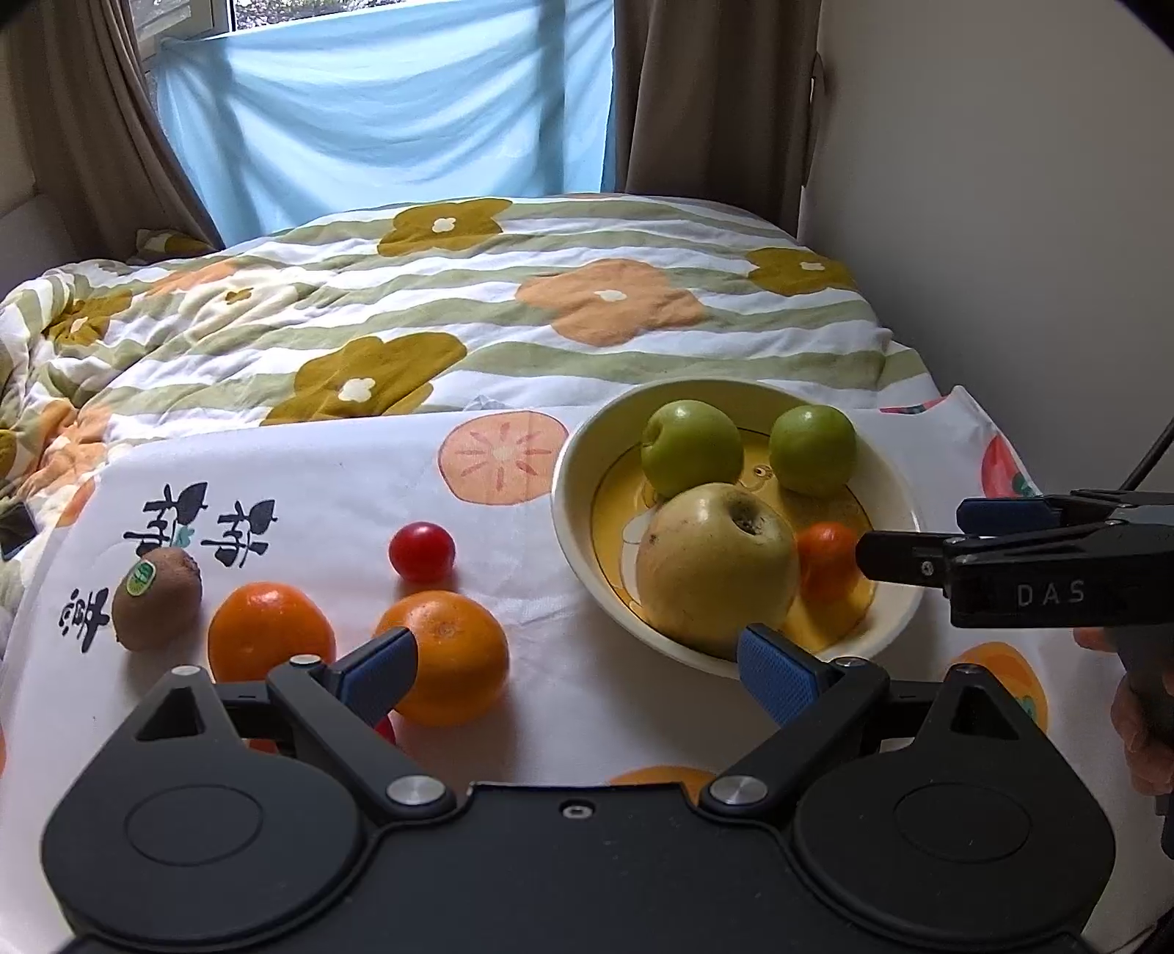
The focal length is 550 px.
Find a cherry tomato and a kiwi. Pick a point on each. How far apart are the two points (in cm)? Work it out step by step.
Cherry tomato: at (422, 551), depth ≈ 26.0 cm
Kiwi: at (156, 597), depth ≈ 22.0 cm
Offset in the image plane ≈ 14.6 cm
Depth offset = 26.0 − 22.0 = 4.0 cm
Total distance = √(offset in the image plane² + depth offset²) = √(14.6² + 4.0²) = 15.1 cm
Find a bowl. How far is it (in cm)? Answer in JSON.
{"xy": [609, 435], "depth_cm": 31.2}
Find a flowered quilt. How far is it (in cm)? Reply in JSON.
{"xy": [572, 299], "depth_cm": 81.4}
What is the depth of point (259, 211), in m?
1.252
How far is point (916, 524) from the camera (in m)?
0.255
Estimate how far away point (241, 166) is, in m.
1.132
